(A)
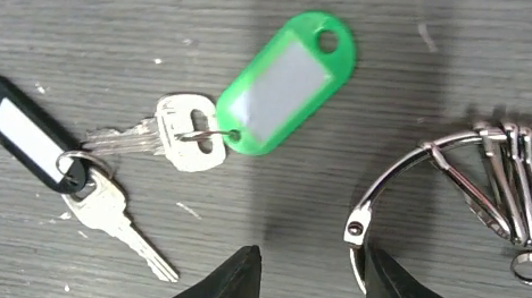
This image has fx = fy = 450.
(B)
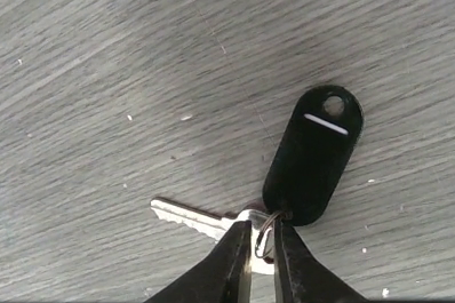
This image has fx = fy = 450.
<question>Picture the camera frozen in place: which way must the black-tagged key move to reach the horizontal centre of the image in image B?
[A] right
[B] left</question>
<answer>B</answer>
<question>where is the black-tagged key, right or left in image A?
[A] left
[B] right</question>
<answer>A</answer>
